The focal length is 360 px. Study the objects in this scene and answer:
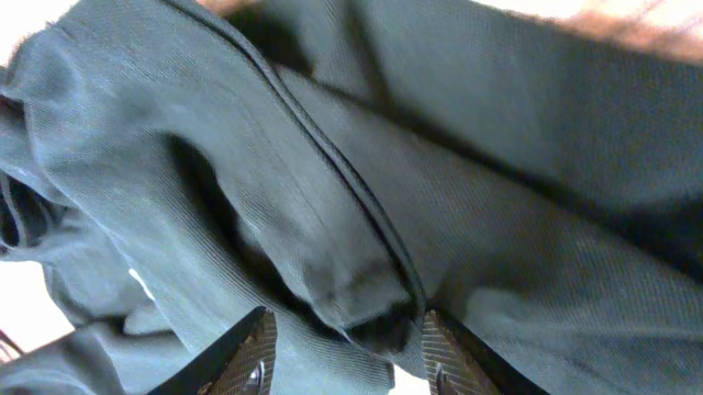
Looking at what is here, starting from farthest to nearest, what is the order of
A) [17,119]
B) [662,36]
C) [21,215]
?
[21,215], [17,119], [662,36]

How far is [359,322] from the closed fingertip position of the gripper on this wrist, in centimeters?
0.8

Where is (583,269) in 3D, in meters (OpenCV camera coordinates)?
(0.054, 0.017, 0.082)

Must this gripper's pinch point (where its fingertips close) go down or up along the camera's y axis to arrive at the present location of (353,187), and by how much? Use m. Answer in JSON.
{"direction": "up", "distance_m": 0.037}

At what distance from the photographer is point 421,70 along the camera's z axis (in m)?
0.096

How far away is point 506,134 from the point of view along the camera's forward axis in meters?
0.091

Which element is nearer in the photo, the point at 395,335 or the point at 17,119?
the point at 395,335

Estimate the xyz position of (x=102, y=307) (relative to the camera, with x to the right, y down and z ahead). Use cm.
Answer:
(-19.7, 9.0, 28.3)

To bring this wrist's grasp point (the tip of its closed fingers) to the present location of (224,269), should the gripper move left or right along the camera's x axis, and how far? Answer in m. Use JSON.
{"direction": "left", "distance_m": 0.040}

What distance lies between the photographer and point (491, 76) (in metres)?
0.090

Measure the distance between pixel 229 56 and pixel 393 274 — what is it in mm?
72

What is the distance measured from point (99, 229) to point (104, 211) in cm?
13.5

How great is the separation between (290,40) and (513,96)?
0.064 m

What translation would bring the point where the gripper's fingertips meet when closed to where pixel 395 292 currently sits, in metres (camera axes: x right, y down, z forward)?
(0.013, -0.008, 0.003)

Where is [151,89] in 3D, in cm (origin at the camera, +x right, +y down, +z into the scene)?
(-5.7, -3.1, 10.2)

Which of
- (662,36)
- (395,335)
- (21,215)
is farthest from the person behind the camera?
(21,215)

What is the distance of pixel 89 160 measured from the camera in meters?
0.119

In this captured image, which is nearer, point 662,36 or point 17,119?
point 662,36

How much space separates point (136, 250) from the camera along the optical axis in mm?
127

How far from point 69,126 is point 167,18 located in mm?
53

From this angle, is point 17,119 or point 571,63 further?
point 17,119

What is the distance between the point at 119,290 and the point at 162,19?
0.241 metres

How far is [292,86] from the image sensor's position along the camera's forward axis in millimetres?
93

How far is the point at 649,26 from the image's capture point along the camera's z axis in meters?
0.077

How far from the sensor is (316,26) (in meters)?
0.099

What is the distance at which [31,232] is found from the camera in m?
0.206
